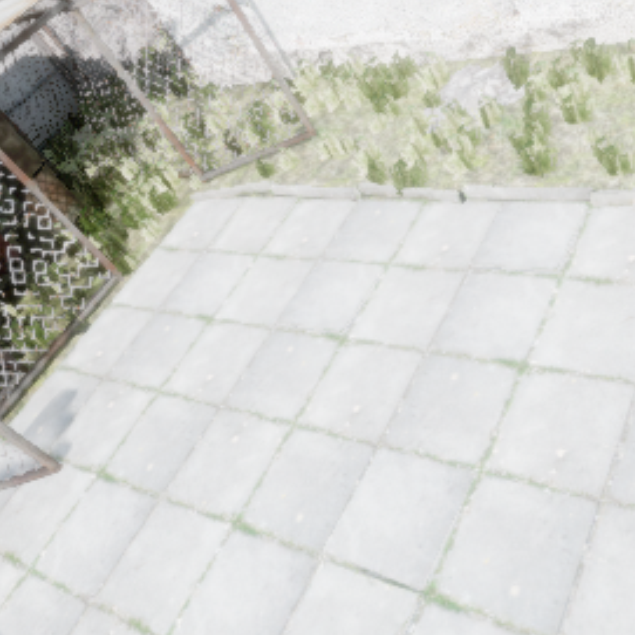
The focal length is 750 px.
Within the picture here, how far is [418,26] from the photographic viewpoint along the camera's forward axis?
10.0m

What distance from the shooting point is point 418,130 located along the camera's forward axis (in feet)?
28.8

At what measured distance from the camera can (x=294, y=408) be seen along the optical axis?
730 centimetres

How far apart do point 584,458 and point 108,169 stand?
981 cm

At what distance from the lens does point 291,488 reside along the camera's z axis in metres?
6.68

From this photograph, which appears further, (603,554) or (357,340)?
(357,340)

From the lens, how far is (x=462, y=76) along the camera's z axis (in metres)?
9.78

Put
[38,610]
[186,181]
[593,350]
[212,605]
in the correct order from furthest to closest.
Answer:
[186,181], [38,610], [212,605], [593,350]

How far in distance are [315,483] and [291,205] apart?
4220 millimetres

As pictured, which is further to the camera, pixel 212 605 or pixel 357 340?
pixel 357 340

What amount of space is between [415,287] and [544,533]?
301 cm

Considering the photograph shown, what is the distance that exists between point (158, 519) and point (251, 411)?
4.09 ft

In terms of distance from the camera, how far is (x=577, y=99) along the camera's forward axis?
310 inches

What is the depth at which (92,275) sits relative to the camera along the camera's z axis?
11011mm

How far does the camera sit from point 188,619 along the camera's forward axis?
6.37m

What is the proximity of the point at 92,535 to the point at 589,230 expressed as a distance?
5478 millimetres

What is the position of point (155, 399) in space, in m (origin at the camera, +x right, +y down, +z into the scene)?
(-1.65, 0.84, 8.45)

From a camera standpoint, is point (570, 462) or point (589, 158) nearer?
point (570, 462)

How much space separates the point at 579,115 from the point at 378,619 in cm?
554

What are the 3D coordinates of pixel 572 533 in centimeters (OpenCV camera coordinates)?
(179, 149, 512)

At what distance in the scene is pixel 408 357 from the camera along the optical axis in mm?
6970

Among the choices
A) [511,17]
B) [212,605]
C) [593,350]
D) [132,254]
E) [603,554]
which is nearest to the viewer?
[603,554]

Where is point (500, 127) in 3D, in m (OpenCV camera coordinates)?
(2.21, -2.28, 8.61)
